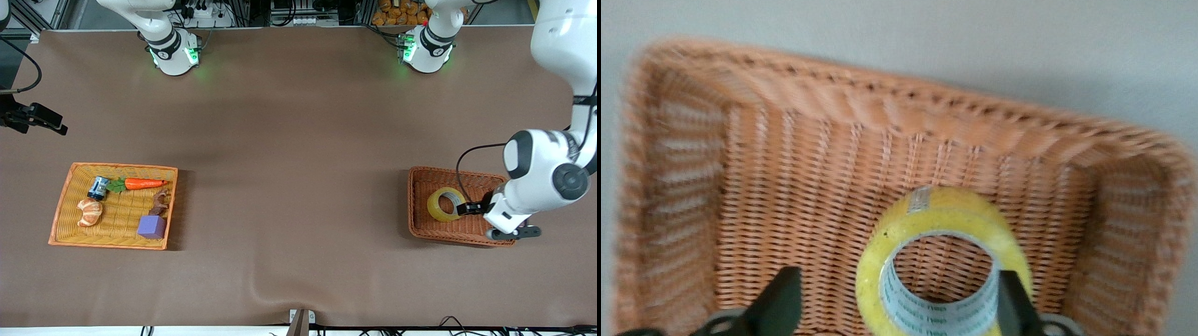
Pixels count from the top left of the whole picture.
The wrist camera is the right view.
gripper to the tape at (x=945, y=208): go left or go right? Right.
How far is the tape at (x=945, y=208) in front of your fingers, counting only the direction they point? 3 in.
